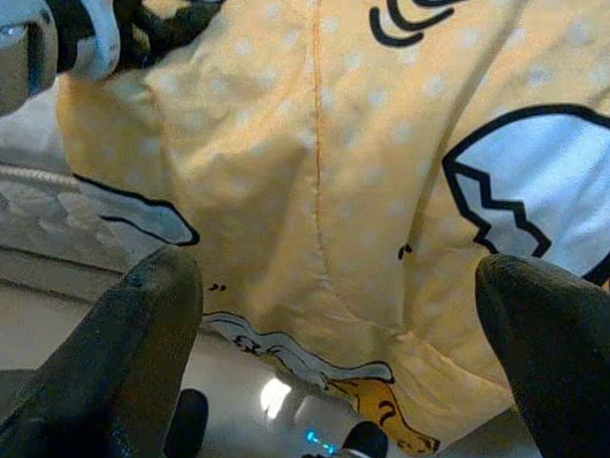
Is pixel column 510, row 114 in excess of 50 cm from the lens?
no

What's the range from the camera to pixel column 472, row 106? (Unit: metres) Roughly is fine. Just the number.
0.24

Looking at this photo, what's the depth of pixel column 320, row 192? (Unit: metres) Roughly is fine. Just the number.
0.28

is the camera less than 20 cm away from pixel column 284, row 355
no

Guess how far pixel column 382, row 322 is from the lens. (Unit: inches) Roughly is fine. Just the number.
14

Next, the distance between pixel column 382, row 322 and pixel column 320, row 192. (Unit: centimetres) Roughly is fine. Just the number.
12

